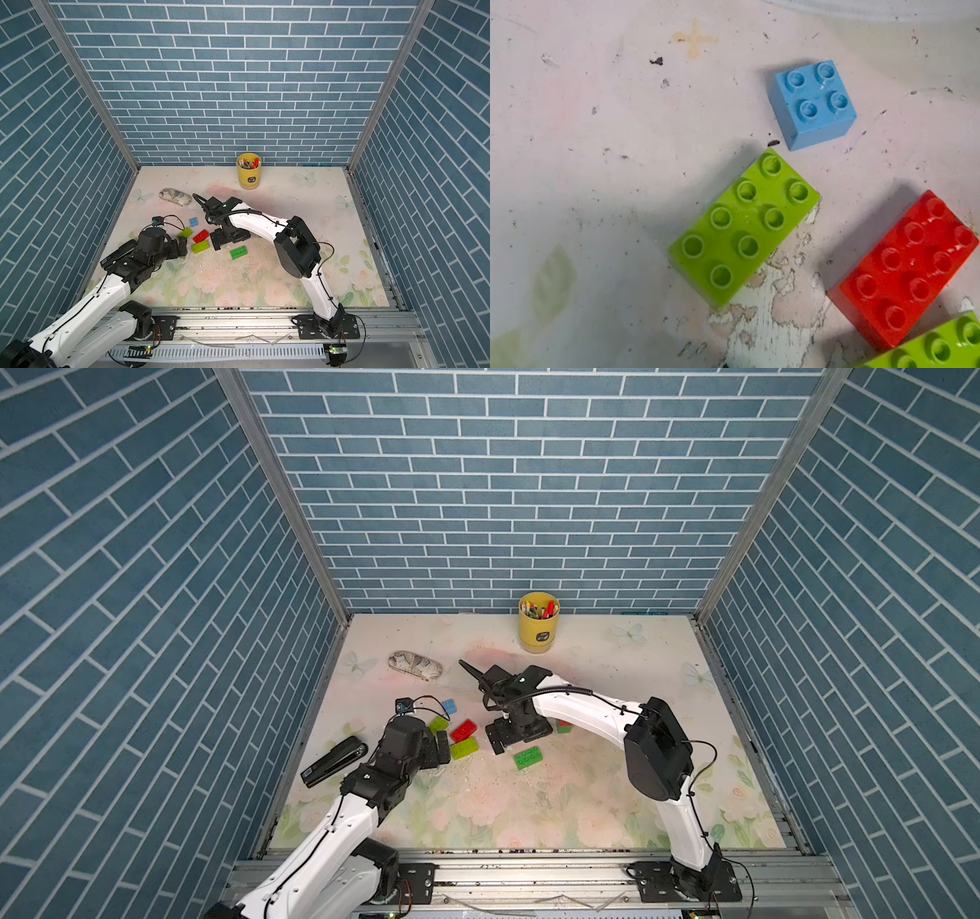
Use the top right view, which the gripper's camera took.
Please report the distance between the lens and the red brick at [906, 268]. Give it in cm. Round it. 20 centimetres
Give me a length estimate for the red brick at [906, 268]. Give it in cm. Round it. 7 centimetres
Checking: how far is the blue brick at [813, 104] from my camera right now? Give it in cm. Round it. 21 centimetres
The red brick at [906, 268] and the blue brick at [813, 104]: distance? Give it in cm. Round it. 8 centimetres
